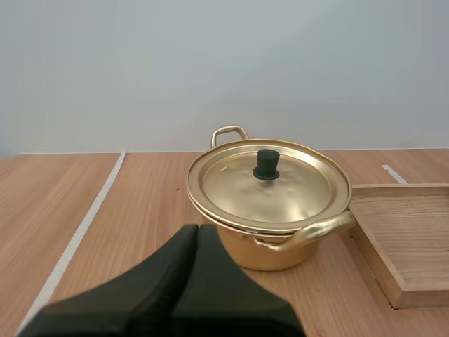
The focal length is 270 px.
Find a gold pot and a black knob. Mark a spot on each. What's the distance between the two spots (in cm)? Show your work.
Gold pot: at (275, 196), depth ≈ 25.7 cm
Black knob: at (265, 171), depth ≈ 27.5 cm
Gap in the image plane ≈ 2.4 cm
Depth gap = 27.5 - 25.7 = 1.8 cm
Total distance = sqrt(gap in the image plane^2 + depth gap^2) = sqrt(2.4^2 + 1.8^2) = 3.0 cm
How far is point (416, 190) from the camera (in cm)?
36.6
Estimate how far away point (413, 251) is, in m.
0.285
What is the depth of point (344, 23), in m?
0.396
